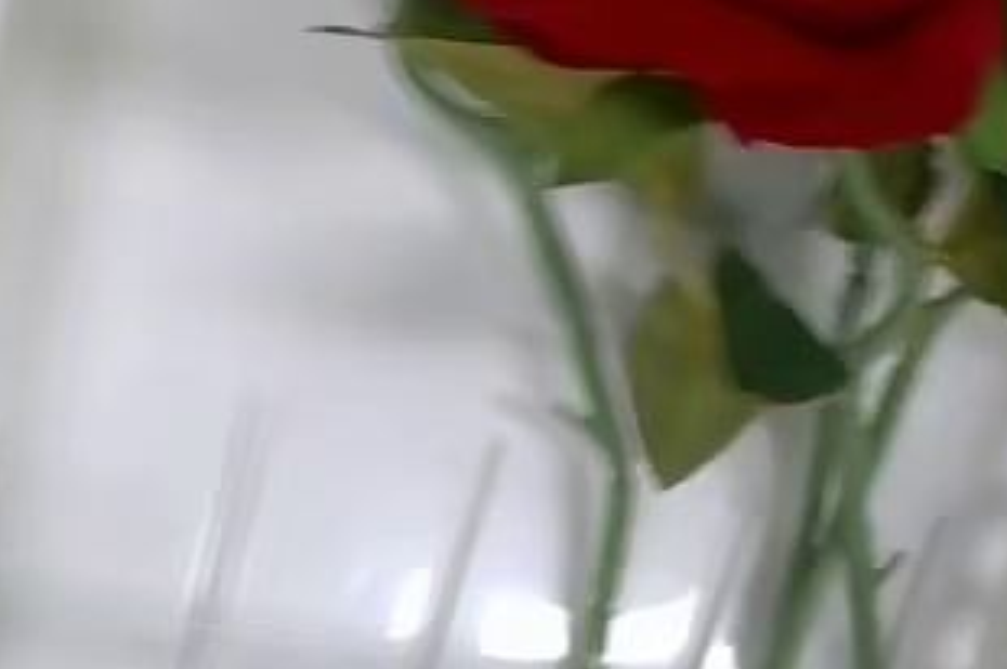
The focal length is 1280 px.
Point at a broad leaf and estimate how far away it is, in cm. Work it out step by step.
Pixel: (683, 404)
Endpoints: (646, 304), (714, 455)
Span in pixels = sqrt((714 - 646)^2 + (455 - 304)^2) = 166 px
Physical span ≈ 3.4 cm
Depth = focal length * physical span / span in pixels = 1280 * 3.4 / 166 = 26.2 cm
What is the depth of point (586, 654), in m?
0.288
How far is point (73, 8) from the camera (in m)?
0.232
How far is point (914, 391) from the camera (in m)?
0.285
